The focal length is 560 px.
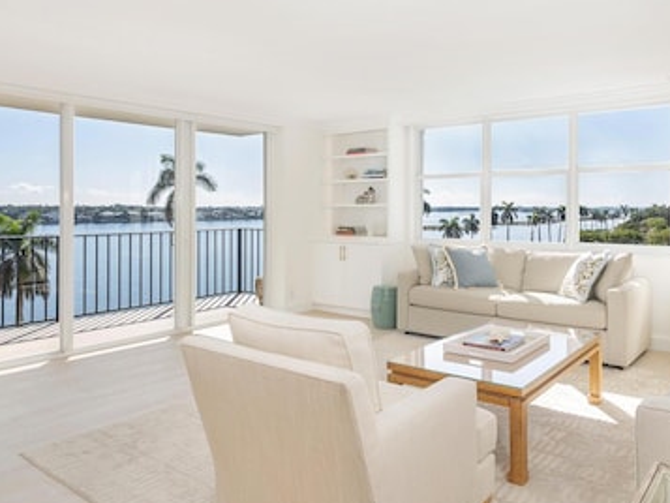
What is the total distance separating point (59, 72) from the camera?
14.2 feet

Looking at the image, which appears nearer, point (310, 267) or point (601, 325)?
point (601, 325)

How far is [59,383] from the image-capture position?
4181 mm

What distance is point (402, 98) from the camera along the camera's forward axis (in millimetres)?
5356

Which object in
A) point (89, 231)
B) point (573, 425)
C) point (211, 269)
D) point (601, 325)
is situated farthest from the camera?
point (211, 269)

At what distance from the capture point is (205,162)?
5834 millimetres

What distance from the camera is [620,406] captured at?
3.52 metres

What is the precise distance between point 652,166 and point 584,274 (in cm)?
134

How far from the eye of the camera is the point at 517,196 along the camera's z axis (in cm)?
589

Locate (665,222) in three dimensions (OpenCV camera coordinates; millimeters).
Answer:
(3020, -275, 5037)

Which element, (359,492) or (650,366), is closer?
(359,492)

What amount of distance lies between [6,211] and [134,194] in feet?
3.51

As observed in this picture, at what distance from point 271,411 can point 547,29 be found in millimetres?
2743

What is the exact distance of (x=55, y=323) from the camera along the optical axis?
17.9 feet

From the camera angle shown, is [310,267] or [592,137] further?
[310,267]

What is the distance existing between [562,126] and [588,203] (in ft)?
2.68

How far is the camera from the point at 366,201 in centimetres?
687

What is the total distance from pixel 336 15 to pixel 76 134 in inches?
115

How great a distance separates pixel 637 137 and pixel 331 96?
114 inches

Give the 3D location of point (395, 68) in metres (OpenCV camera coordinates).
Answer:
(0.46, -1.40, 4.19)

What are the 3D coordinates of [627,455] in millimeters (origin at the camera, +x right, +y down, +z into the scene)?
(1472, 1013, 2858)

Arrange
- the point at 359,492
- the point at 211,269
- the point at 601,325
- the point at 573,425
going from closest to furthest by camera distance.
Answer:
the point at 359,492, the point at 573,425, the point at 601,325, the point at 211,269

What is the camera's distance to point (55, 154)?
4790 mm
